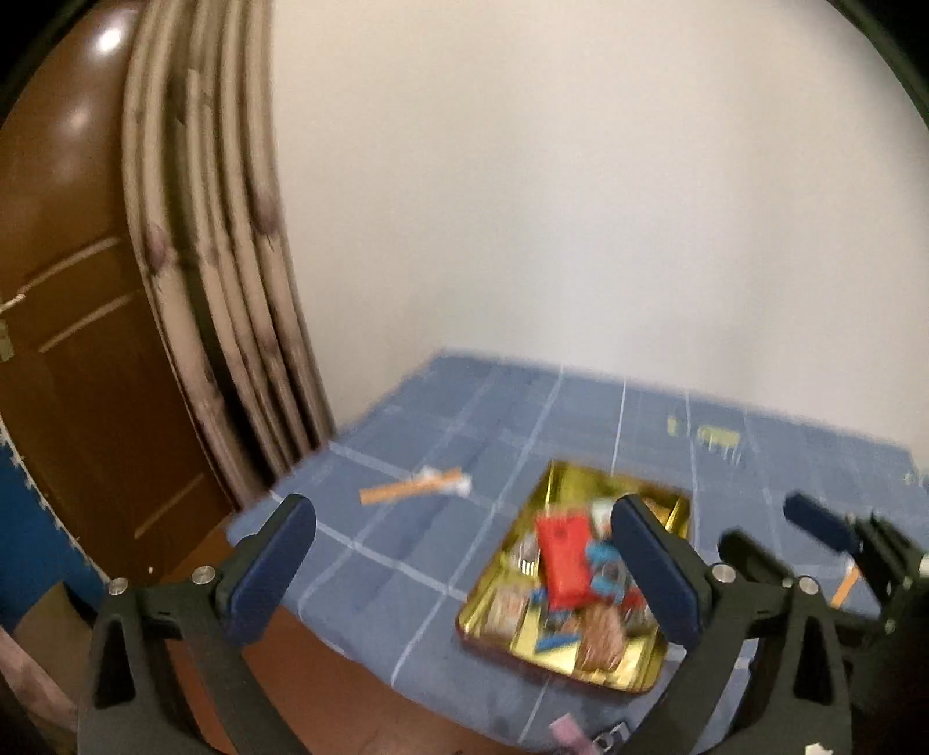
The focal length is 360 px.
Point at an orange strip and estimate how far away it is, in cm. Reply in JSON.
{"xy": [378, 493], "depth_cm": 44.3}
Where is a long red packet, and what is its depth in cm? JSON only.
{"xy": [562, 536], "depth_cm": 32.7}
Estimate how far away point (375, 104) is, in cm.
56.5
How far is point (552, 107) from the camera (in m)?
0.445
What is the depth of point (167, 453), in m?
0.767
